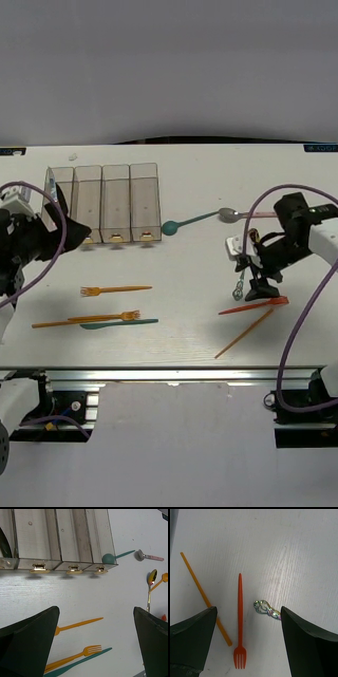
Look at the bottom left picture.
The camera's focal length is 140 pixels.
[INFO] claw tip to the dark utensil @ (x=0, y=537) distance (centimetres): 27
